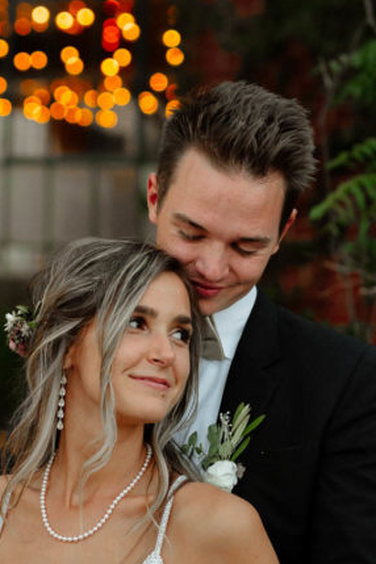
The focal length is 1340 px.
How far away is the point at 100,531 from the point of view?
214 centimetres

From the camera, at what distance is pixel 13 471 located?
2.30 meters

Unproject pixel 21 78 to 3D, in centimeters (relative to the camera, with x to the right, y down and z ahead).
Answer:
(-137, -168, 1116)

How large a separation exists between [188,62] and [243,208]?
547 cm

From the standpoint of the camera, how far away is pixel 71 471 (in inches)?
86.5

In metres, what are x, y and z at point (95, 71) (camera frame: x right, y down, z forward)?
(-0.75, -1.69, 10.87)

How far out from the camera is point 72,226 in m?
11.0

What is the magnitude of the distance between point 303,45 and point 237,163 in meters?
5.10

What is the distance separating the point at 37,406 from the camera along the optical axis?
7.27ft

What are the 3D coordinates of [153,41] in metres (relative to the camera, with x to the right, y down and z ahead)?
(-0.27, -1.86, 10.53)

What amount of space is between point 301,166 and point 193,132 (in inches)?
7.9

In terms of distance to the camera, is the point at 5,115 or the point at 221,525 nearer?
the point at 221,525

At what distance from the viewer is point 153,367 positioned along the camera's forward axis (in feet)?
6.89

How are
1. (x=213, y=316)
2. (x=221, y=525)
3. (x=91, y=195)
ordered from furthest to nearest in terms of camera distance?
1. (x=91, y=195)
2. (x=213, y=316)
3. (x=221, y=525)

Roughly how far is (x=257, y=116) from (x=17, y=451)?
71cm

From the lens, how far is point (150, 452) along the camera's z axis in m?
2.23

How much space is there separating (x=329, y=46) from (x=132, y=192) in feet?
15.3

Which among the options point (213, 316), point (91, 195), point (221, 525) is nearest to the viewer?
point (221, 525)

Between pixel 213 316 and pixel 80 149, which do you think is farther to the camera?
pixel 80 149

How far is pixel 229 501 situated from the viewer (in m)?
2.11

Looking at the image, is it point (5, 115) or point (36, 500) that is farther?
point (5, 115)

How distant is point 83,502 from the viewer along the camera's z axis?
2.18 metres

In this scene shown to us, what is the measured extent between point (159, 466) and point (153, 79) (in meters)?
8.49
